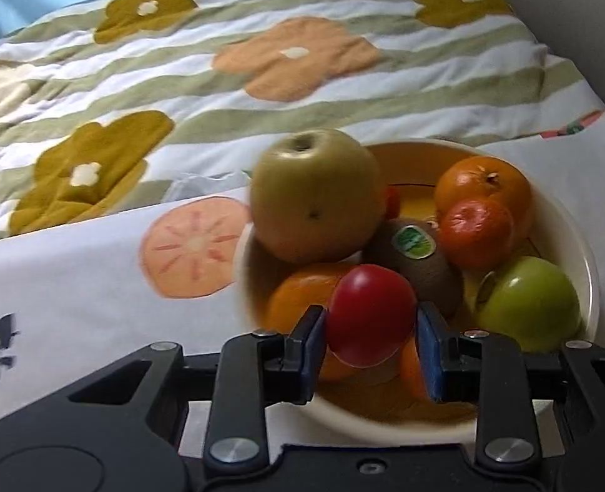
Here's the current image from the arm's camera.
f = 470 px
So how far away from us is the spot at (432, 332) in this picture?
11.8 centimeters.
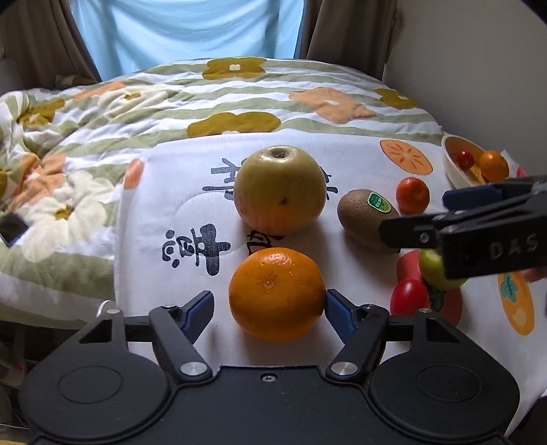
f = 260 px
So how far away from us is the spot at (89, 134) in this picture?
62.0 centimeters.
